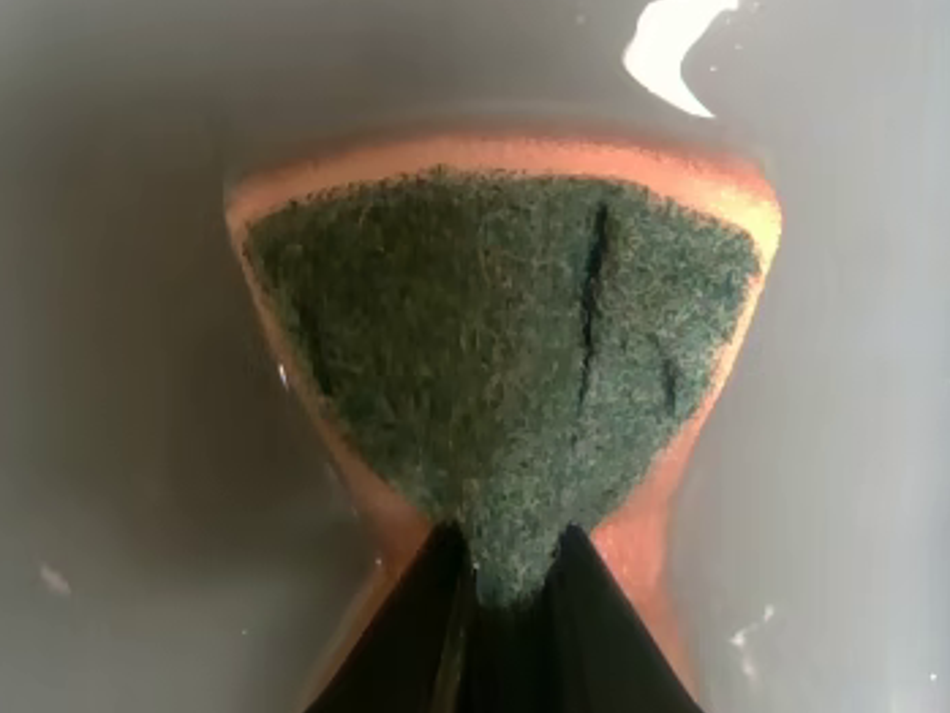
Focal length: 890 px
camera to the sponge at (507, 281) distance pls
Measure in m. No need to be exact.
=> 0.09 m
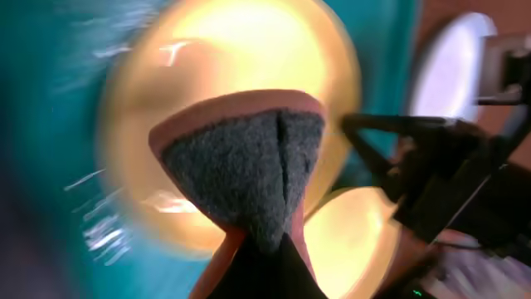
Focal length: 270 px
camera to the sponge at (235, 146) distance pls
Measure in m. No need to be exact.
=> 0.08 m
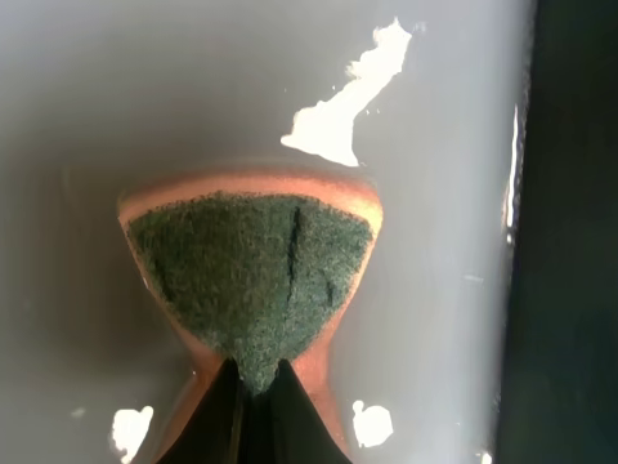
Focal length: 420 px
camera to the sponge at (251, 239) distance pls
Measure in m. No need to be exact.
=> 0.09 m
